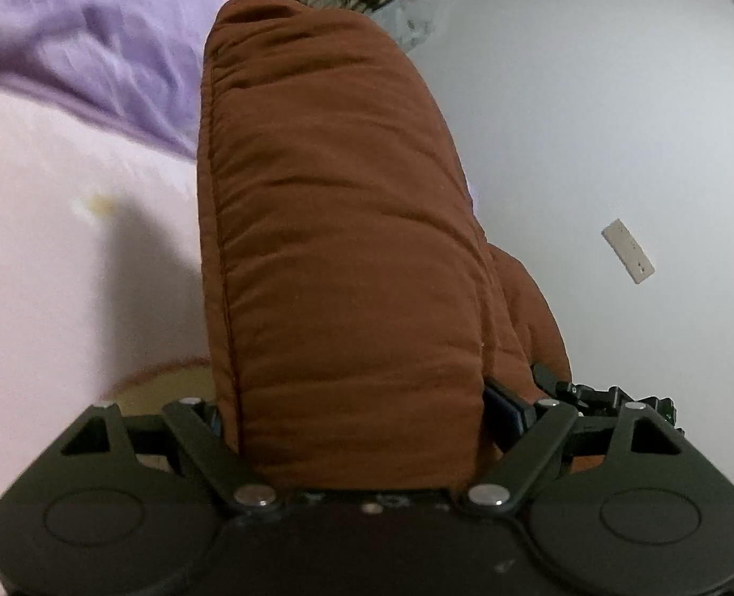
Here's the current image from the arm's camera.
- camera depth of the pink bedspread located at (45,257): 193 millimetres
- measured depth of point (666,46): 1111 millimetres
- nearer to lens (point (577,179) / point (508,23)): point (577,179)
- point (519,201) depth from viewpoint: 1493 millimetres
